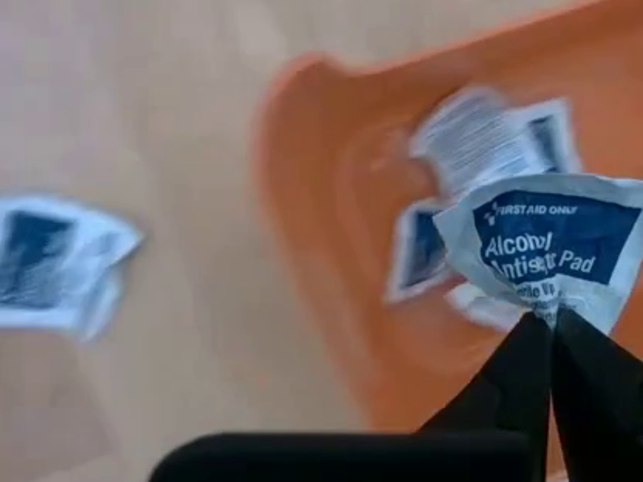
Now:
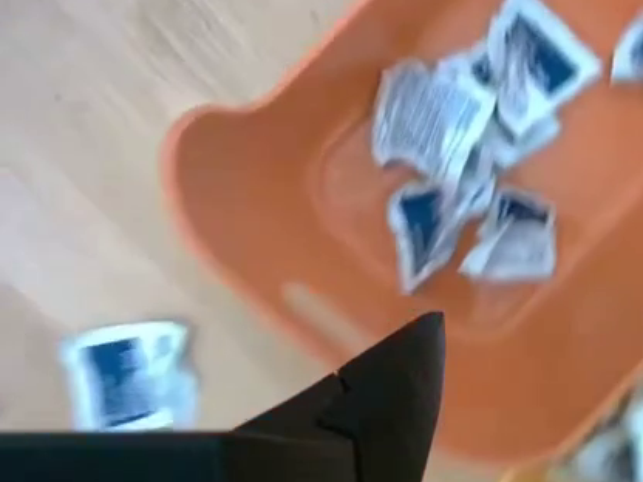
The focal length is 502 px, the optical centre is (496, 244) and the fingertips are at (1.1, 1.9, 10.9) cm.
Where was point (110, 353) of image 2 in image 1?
[39, 226]
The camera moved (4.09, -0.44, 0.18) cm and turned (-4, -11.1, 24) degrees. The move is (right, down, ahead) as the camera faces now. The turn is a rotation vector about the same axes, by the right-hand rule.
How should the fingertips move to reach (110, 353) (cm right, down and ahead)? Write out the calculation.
Match in image 1: (39, 226)
Lens distortion: small
Without the rotation = (39, 226) rotated by (4, 11.1, -24) degrees = (212, 340)
Shift in x = 212 - 110 = 102 px
Pixels from centre = 212 - 496 = -284 px
Depth = (focal length * move right - pixels from centre * move ahead) / shift = (502 * 4.09 - (-284) * 0.18) / 102 = (2053.18 - (-51.12)) / 102 = 2104.3 / 102 = 20.6 cm
Right of the camera: about -16.1 cm
Down from the camera: about 4.5 cm
Offset = (right, down, depth) - fingertips = (-16.1, 4.5, 20.6) - (1.1, 1.9, 10.9) = (-17.2, 2.6, 9.7) cm
Between the fingers? no
